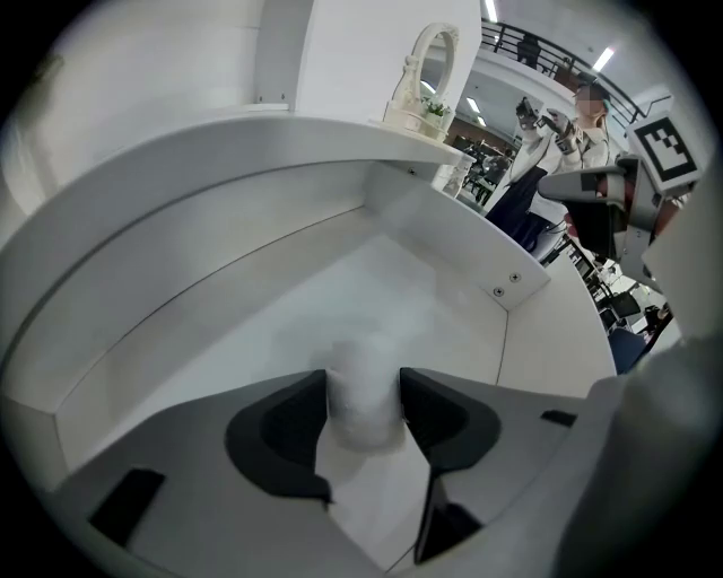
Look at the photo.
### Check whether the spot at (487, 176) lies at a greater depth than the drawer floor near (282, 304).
Yes.

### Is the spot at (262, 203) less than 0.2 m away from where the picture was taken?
Yes.

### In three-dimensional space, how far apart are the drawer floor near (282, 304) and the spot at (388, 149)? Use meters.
About 0.139 m, straight-line.

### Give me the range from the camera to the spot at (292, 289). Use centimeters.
15.3 cm or so.

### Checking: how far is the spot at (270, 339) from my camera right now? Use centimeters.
12.4 cm.

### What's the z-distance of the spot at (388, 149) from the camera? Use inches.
About 3.0 in.

